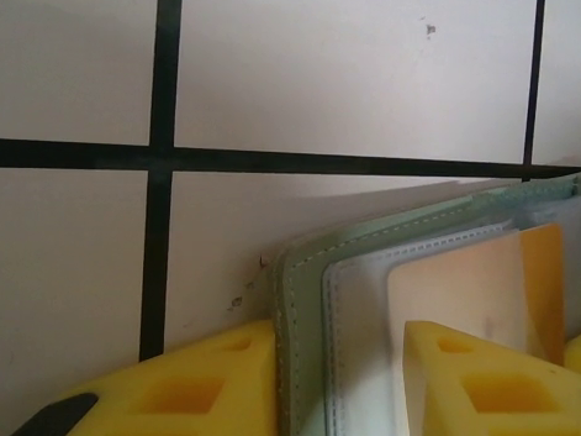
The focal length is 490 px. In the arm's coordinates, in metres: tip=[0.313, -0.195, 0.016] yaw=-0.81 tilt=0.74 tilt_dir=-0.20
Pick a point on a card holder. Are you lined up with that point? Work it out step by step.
Card holder: pixel (297, 360)
Spot straight below the gripper: (344, 342)
Gap right in the picture ≈ -0.011 m
Gap up in the picture ≈ -0.001 m
Picture right, in the arm's axes = (cos(yaw), sin(yaw)) = (cos(-0.81), sin(-0.81)) = (0.689, -0.724)
Picture up, in the arm's axes = (-sin(yaw), cos(yaw)) = (0.724, 0.689)
Move = gap right · picture right + gap up · picture up = -0.011 · (0.689, -0.724) + (-0.001) · (0.724, 0.689) = (-0.008, 0.007) m
Target = tip + move = (0.313, -0.195) + (-0.008, 0.007) = (0.305, -0.188) m
Distance to move = √((-0.008)² + 0.007²) = 0.011 m
Lined up (within 0.02 m)? 0.011 < 0.02, so yes
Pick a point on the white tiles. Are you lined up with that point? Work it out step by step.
White tiles: pixel (353, 14)
Spot straight below the gripper: (344, 342)
Gap right in the picture ≈ 0.007 m
Gap up in the picture ≈ 0.064 m
Picture right, in the arm's axes = (cos(yaw), sin(yaw)) = (cos(-0.81), sin(-0.81)) = (0.689, -0.724)
Picture up, in the arm's axes = (-sin(yaw), cos(yaw)) = (0.724, 0.689)
Move = gap right · picture right + gap up · picture up = 0.007 · (0.689, -0.724) + 0.064 · (0.724, 0.689) = (0.051, 0.039) m
Target = tip + move = (0.313, -0.195) + (0.051, 0.039) = (0.364, -0.156) m
Distance to move = √(0.051² + 0.039²) = 0.064 m
Lined up (within 0.02 m)? 0.064 ≥ 0.02, so no
